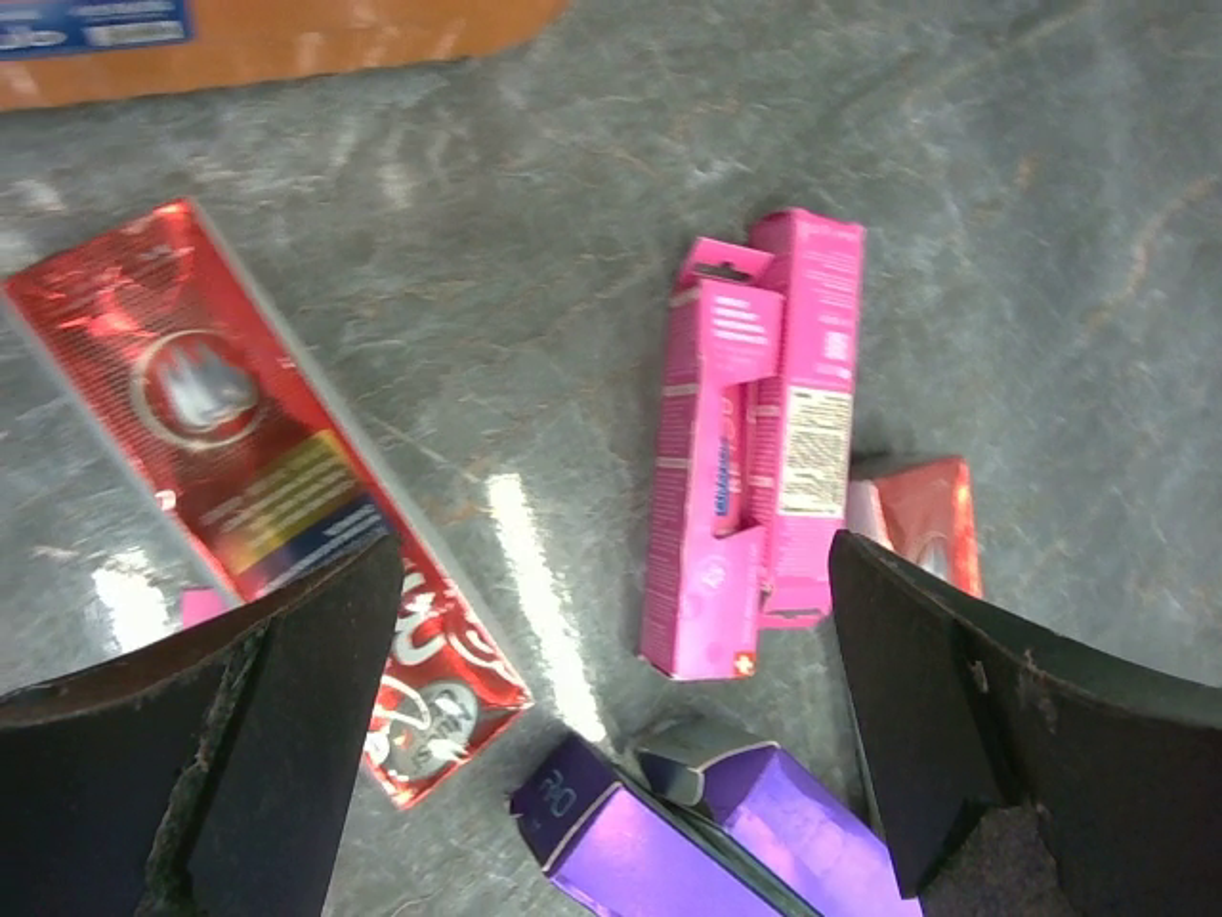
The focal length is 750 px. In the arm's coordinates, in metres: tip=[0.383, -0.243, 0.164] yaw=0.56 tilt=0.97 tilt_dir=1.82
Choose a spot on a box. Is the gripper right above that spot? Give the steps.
Box: pixel (722, 333)
Where the gripper would land: (458, 520)
Offset right in the picture ~ 0.098 m
Offset up in the picture ~ 0.073 m
Picture right, in the arm's axes = (cos(yaw), sin(yaw)) = (cos(0.56), sin(0.56)) = (0.847, 0.531)
Picture up, in the arm's axes = (-sin(yaw), cos(yaw)) = (-0.531, 0.847)
Move = offset right * picture right + offset up * picture up = 0.098 * (0.847, 0.531) + 0.073 * (-0.531, 0.847) = (0.044, 0.114) m
New position = tip + move = (0.383, -0.243) + (0.044, 0.114) = (0.427, -0.129) m
Distance to move = sqrt(0.044**2 + 0.114**2) = 0.122 m
Lined up (within 0.02 m)? 0.122 >= 0.02, so no
